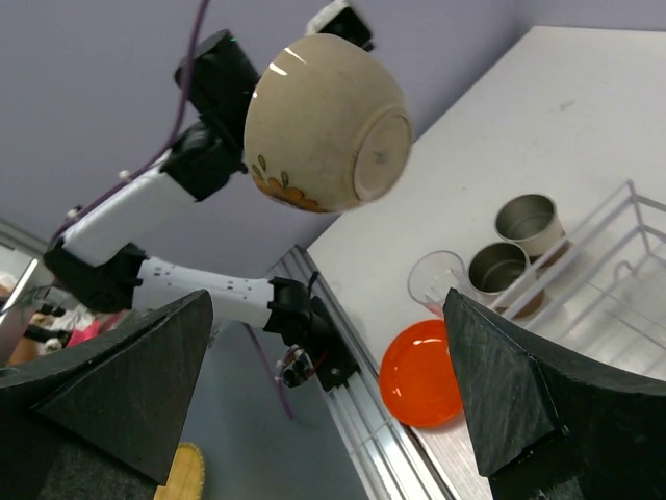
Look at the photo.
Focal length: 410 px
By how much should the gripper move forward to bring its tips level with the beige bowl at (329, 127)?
4.2 in
